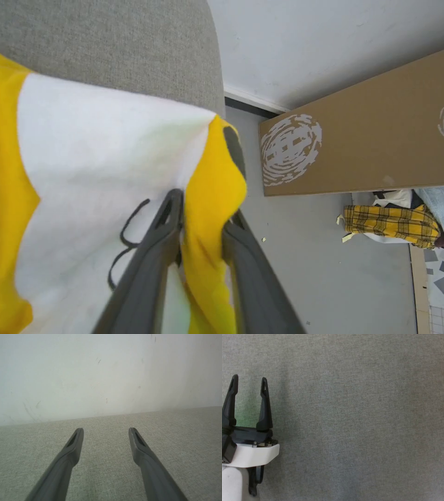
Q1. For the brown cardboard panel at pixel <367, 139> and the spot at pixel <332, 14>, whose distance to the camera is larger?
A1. the brown cardboard panel at pixel <367, 139>

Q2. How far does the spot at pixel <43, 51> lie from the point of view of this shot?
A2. approx. 11.9 centimetres

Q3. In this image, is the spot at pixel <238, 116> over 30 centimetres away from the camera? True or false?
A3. true

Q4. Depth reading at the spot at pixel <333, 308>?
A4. approx. 80.4 centimetres

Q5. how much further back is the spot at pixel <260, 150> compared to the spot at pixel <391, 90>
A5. approx. 24.5 centimetres

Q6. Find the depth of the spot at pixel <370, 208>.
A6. approx. 84.2 centimetres

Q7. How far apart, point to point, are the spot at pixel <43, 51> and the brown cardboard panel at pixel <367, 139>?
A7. approx. 58.8 centimetres

